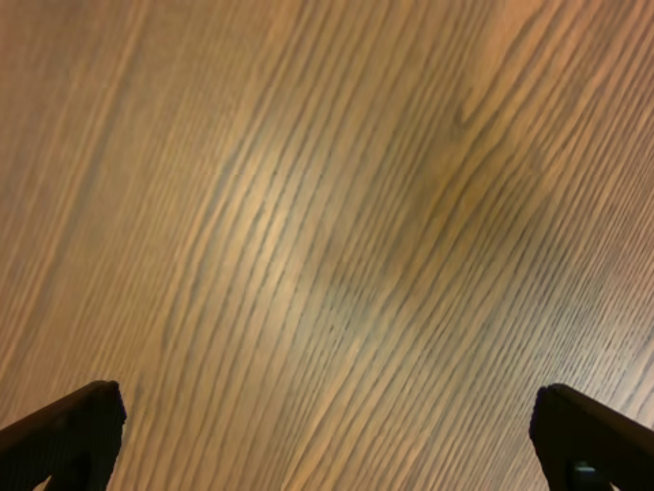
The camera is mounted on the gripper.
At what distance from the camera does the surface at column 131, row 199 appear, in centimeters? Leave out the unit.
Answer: 29.3
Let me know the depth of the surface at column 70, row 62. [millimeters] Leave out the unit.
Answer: 289
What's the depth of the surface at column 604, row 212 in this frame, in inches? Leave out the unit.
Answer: 10.4
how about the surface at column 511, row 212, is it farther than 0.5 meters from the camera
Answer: No.
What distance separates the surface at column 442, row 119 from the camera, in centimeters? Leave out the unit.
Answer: 26.8
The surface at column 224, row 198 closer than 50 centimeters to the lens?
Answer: Yes.
